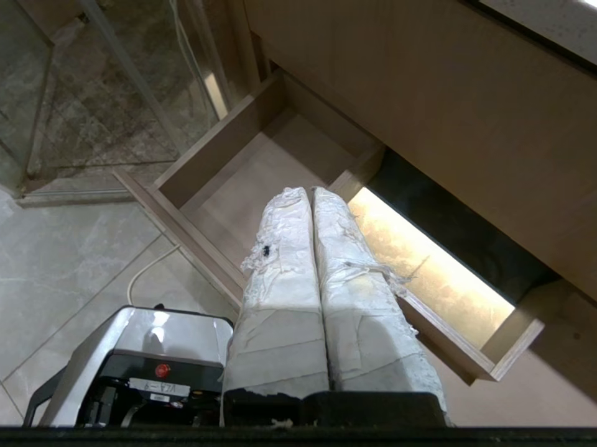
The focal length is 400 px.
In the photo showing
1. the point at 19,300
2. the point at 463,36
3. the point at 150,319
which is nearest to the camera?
the point at 463,36

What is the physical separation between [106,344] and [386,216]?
0.666m

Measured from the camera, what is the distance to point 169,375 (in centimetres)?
80.9

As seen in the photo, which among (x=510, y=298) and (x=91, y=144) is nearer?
(x=510, y=298)

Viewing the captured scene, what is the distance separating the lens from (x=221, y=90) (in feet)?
3.026

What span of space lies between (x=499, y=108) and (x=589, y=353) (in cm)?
57.7

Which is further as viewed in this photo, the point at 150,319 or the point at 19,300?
the point at 19,300

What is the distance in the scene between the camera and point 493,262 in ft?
2.867

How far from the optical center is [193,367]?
814mm

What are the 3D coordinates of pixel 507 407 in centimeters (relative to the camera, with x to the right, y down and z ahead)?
(38.1, 33.9, 75.6)

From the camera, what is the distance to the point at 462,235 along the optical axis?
897 mm

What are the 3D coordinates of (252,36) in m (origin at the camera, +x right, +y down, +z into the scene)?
(-0.090, -0.364, 0.779)

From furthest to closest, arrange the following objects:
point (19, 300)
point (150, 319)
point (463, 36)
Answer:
point (19, 300) → point (150, 319) → point (463, 36)

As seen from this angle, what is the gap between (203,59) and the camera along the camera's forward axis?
2.731 ft

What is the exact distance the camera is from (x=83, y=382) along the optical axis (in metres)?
0.797

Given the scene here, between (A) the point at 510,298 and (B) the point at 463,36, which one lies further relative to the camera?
(A) the point at 510,298

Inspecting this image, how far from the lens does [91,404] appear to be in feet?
2.612

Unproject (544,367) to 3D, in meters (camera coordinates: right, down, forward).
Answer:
(0.460, 0.270, 0.777)

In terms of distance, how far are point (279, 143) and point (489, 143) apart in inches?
20.26

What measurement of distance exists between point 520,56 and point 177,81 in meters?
1.178

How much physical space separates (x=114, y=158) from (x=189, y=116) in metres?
0.275

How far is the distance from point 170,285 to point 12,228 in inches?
21.91

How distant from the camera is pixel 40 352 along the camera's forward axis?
1.070 metres
